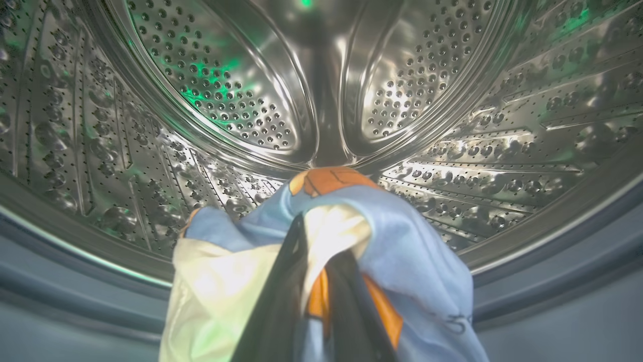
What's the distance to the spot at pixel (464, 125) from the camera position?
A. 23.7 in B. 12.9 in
B
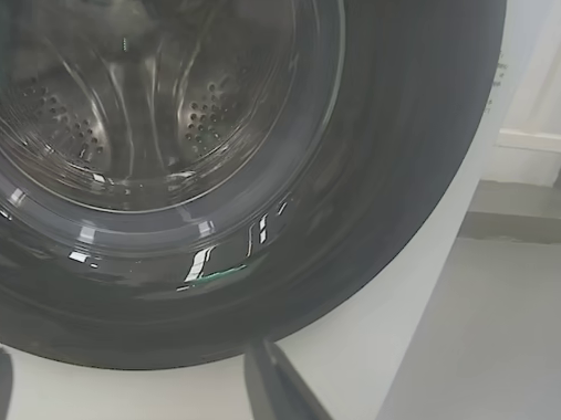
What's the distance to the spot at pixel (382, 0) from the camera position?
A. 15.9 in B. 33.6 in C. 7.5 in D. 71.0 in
A
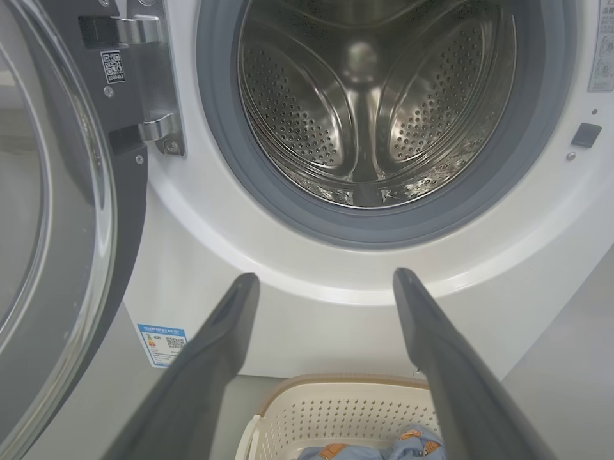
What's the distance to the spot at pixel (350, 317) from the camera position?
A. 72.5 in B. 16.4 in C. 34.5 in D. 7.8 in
B
